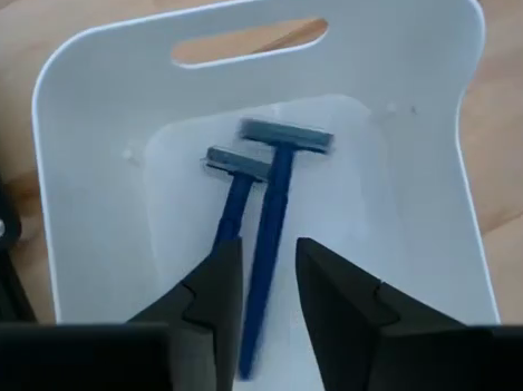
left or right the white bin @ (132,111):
left
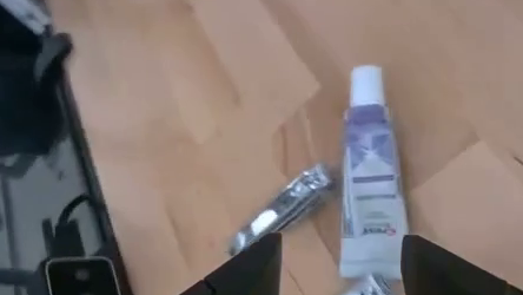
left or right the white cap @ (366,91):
right
